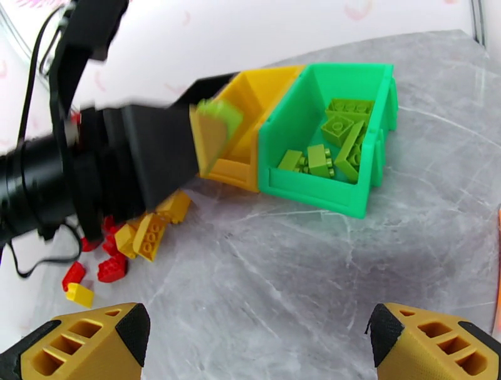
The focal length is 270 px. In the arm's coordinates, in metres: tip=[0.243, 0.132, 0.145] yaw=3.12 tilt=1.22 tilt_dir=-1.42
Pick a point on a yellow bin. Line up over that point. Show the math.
Yellow bin: at (254, 91)
Spot straight below the gripper: (330, 347)
Offset right in the picture ≈ -0.050 m
Offset up in the picture ≈ 0.369 m
Picture right, in the arm's axes = (cos(yaw), sin(yaw)) = (cos(3.12), sin(3.12)) = (-1.000, 0.022)
Picture up, in the arm's axes = (-sin(yaw), cos(yaw)) = (-0.022, -1.000)
Move = offset right × picture right + offset up × picture up = -0.050 × (-1.000, 0.022) + 0.369 × (-0.022, -1.000) = (0.042, -0.370) m
New position = tip + move = (0.243, 0.132) + (0.042, -0.370) = (0.285, -0.238) m
Length of the move = √(0.042² + (-0.370)²) = 0.372 m
Lined up already (within 0.02 m)? 0.372 ≥ 0.02, so no
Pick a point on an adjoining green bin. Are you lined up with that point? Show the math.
Adjoining green bin: at (293, 127)
Spot straight below the gripper: (330, 347)
Offset right in the picture ≈ 0.003 m
Offset up in the picture ≈ 0.232 m
Picture right, in the arm's axes = (cos(yaw), sin(yaw)) = (cos(3.12), sin(3.12)) = (-1.000, 0.022)
Picture up, in the arm's axes = (-sin(yaw), cos(yaw)) = (-0.022, -1.000)
Move = offset right × picture right + offset up × picture up = 0.003 × (-1.000, 0.022) + 0.232 × (-0.022, -1.000) = (-0.008, -0.232) m
New position = tip + move = (0.243, 0.132) + (-0.008, -0.232) = (0.235, -0.100) m
Length of the move = √((-0.008)² + (-0.232)²) = 0.232 m
Lined up (within 0.02 m)? 0.232 ≥ 0.02, so no
